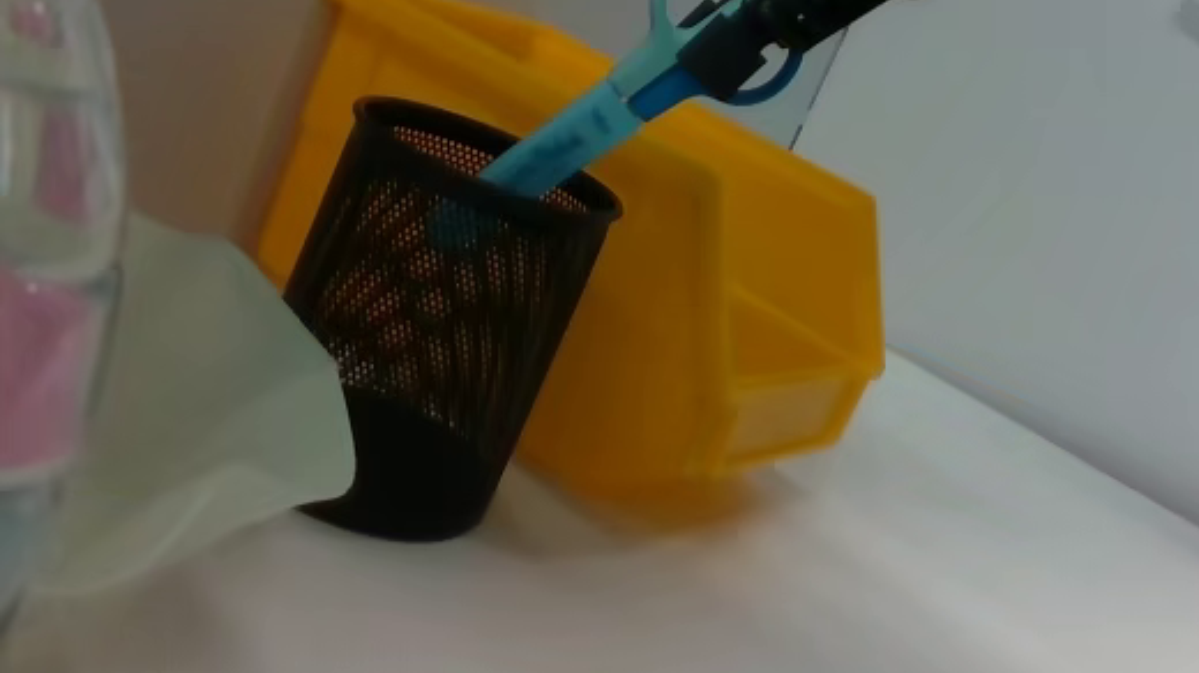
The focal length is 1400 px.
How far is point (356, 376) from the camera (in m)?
0.388
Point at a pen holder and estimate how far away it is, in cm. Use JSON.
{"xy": [448, 319], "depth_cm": 38.5}
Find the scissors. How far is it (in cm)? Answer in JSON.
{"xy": [621, 91], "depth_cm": 39.8}
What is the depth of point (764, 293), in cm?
57.6
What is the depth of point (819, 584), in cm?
49.4
